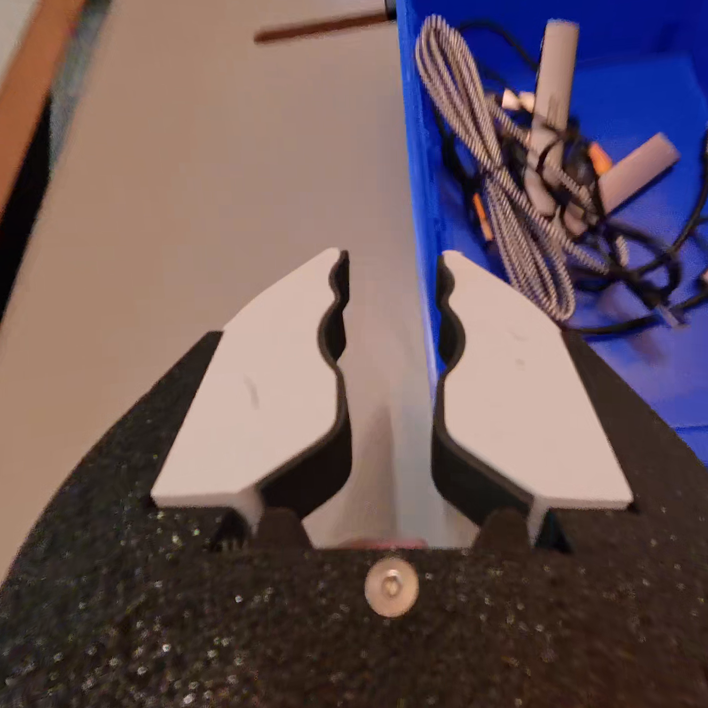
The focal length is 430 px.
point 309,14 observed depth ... 34.5cm.
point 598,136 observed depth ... 25.2cm.
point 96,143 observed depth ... 34.3cm.
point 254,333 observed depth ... 9.5cm.
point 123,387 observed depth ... 27.4cm.
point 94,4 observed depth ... 165.1cm.
